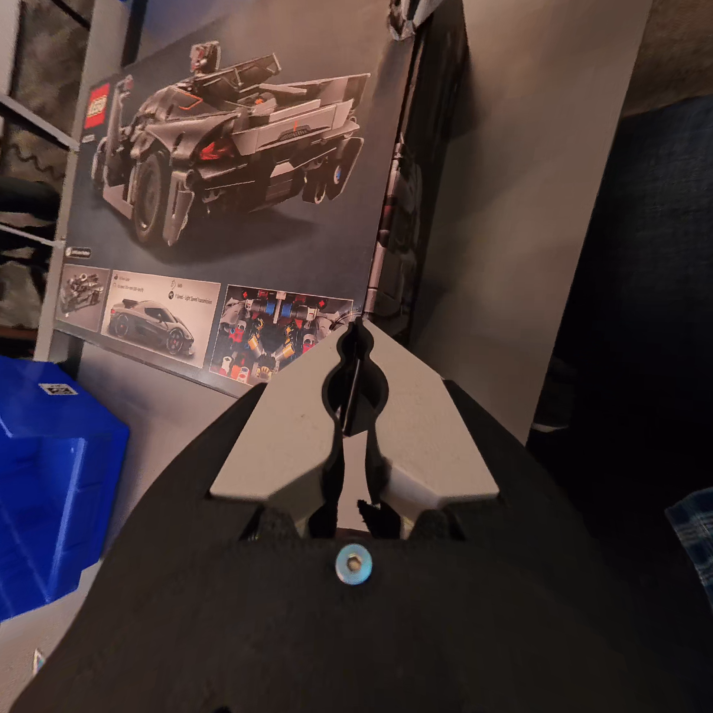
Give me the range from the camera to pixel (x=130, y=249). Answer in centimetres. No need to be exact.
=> Roughly 26 centimetres.
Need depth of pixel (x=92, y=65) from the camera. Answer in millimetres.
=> Roughly 486 millimetres.
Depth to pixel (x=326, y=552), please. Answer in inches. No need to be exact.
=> Roughly 2 inches.
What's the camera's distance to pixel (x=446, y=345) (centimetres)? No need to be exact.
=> Roughly 20 centimetres.
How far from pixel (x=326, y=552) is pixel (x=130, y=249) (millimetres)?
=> Roughly 307 millimetres.
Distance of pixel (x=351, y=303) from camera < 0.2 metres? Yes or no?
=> Yes.
